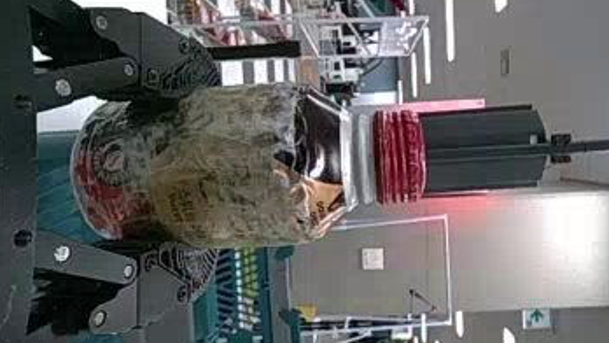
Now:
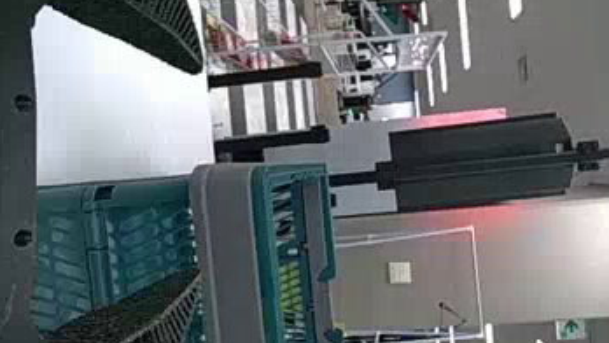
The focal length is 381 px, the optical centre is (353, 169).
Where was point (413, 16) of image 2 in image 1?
[400, 5]
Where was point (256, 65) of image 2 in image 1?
[233, 41]
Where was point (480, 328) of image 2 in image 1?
[448, 315]
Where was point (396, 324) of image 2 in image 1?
[367, 310]
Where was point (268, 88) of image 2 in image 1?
[248, 68]
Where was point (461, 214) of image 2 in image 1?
[435, 203]
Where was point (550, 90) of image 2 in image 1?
[530, 84]
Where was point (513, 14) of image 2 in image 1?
[498, 8]
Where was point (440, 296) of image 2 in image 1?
[411, 283]
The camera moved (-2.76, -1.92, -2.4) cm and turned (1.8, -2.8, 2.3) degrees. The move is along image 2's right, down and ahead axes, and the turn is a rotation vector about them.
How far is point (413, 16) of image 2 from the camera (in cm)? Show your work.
Match in image 1: (400, 5)
Lens distortion: small
Corrected for the turn = (400, 5) rotated by (-1.8, 2.8, -2.3) degrees = (412, 16)
Shift in x = 412 - 413 = -1 px, too small to triangulate
Estimated depth ~ 694.0 cm
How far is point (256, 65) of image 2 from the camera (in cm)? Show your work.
Match in image 1: (233, 41)
Lens distortion: small
Corrected for the turn = (233, 41) rotated by (-1.8, 2.8, -2.3) degrees = (250, 60)
Shift in x = 250 - 256 = -6 px, too small to triangulate
Estimated depth ~ 206.4 cm
